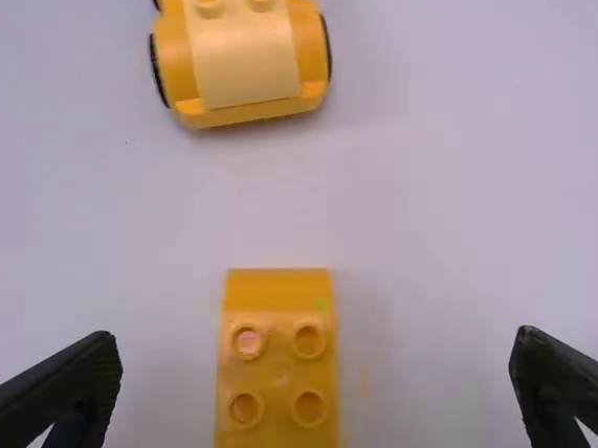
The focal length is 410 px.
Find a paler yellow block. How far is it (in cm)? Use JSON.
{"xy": [275, 372], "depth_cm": 10.2}
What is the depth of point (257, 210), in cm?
14.4
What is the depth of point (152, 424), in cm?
11.8
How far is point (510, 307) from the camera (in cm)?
13.7
